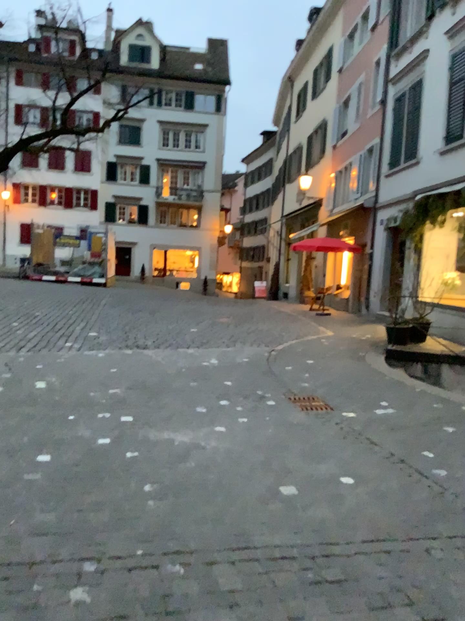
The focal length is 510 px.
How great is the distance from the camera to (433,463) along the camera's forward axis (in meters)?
3.85

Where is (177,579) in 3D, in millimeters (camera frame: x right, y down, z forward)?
(-233, 1174, 2166)

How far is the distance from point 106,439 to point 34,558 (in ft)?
5.23

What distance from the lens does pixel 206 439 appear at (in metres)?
4.05

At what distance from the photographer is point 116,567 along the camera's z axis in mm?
2211

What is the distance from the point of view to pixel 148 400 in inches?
195

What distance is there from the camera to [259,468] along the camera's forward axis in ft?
11.6

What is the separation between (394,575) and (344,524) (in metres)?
0.47

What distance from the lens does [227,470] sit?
11.3 ft

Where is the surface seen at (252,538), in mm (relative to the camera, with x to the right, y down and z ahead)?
(102, 1181, 2561)

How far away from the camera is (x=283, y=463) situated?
3656mm

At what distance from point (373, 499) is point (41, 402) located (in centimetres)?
295

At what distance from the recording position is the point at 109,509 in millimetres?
2729

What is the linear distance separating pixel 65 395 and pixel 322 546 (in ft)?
10.0

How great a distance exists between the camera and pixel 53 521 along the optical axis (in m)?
2.56

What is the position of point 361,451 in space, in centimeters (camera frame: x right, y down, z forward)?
(103, 117, 403)
